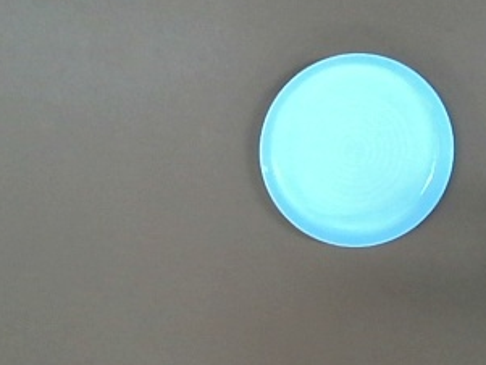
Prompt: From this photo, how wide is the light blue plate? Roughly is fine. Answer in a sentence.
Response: The true width of the light blue plate is 7 in.

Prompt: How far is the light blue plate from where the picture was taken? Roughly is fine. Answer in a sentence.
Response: By my estimate, the light blue plate is 24 in from the camera.

